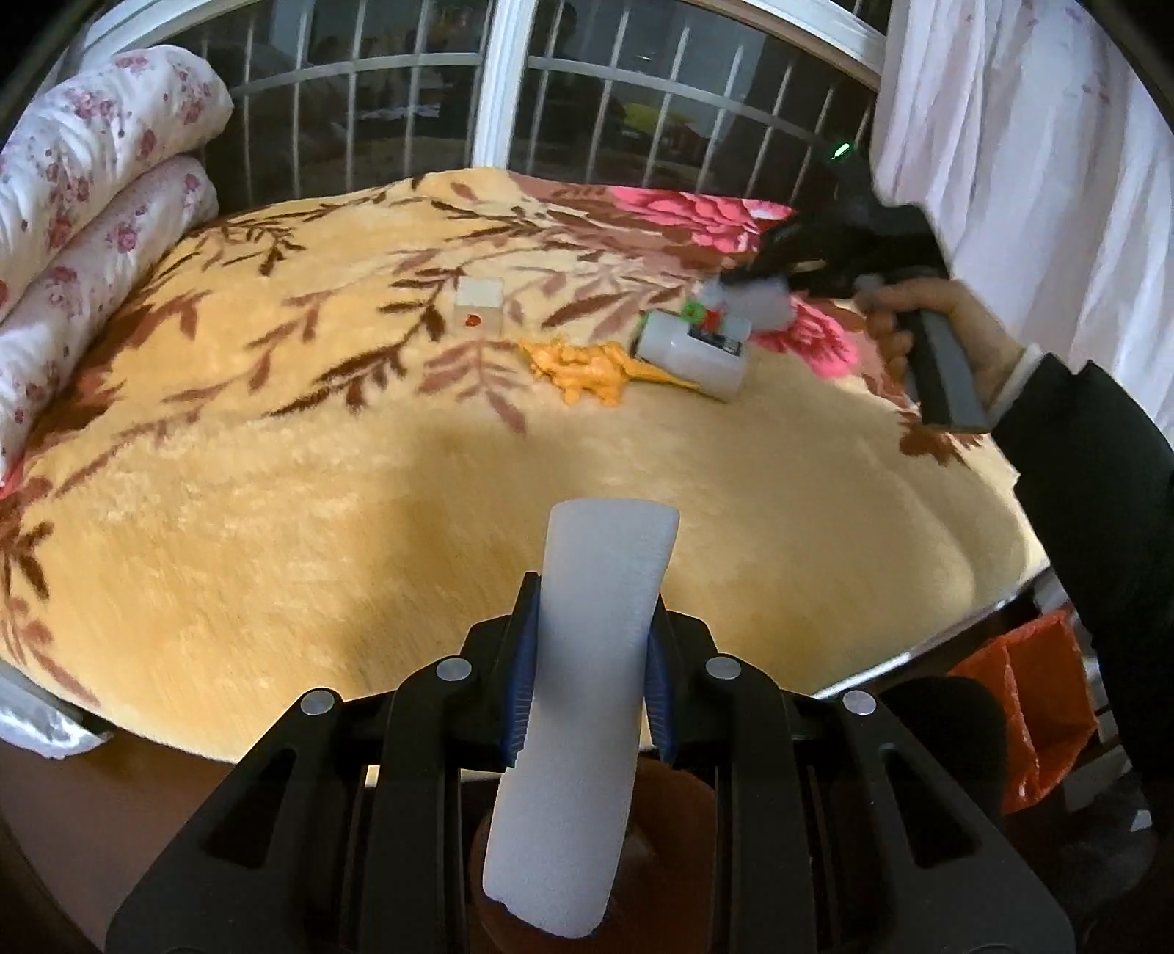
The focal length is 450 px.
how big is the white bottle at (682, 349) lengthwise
7.7 cm.
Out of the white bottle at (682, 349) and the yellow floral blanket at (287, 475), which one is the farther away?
The white bottle is deeper.
